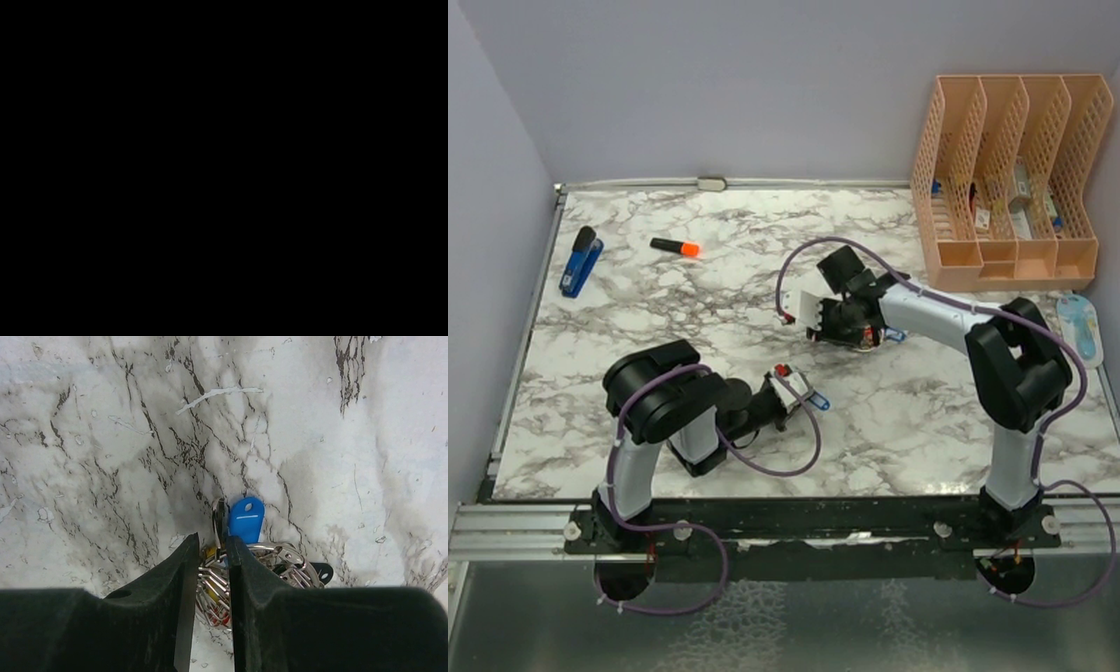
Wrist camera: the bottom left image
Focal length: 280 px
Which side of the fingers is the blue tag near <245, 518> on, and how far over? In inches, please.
right by 0.7

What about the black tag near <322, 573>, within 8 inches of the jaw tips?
yes

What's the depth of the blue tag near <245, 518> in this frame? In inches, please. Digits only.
6.2

